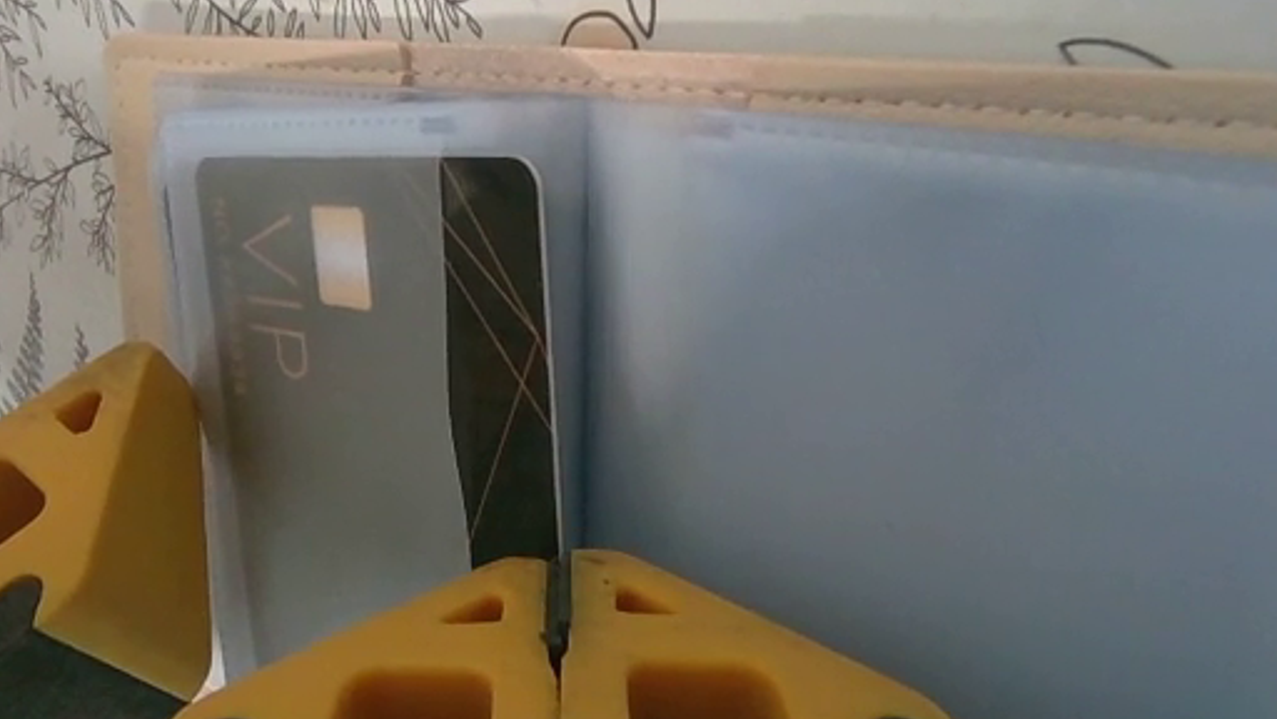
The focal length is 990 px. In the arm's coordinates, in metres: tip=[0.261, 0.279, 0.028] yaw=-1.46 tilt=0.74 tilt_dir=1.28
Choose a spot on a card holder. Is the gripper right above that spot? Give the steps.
Card holder: at (951, 375)
Going straight down, the gripper lands at: (640, 555)
Gap right in the picture ≈ 0.030 m
Gap up in the picture ≈ 0.025 m
Picture right, in the arm's axes = (cos(yaw), sin(yaw)) = (cos(-1.46), sin(-1.46)) = (0.111, -0.994)
Picture up, in the arm's axes = (-sin(yaw), cos(yaw)) = (0.994, 0.111)
Move = gap right · picture right + gap up · picture up = 0.030 · (0.111, -0.994) + 0.025 · (0.994, 0.111) = (0.028, -0.027) m
Goal = tip + move = (0.261, 0.279) + (0.028, -0.027) = (0.289, 0.252) m
Distance to move = √(0.028² + (-0.027)²) = 0.039 m
Lined up (within 0.02 m)? 0.039 ≥ 0.02, so no
